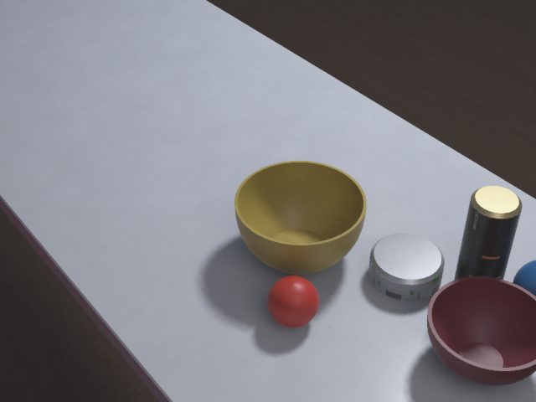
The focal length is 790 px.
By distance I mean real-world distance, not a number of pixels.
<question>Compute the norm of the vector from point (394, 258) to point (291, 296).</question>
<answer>142 millimeters</answer>
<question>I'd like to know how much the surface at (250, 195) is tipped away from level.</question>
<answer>81 deg</answer>
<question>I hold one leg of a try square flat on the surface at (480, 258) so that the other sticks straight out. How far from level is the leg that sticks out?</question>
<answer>0 deg</answer>
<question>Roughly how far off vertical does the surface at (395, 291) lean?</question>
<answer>0 deg</answer>
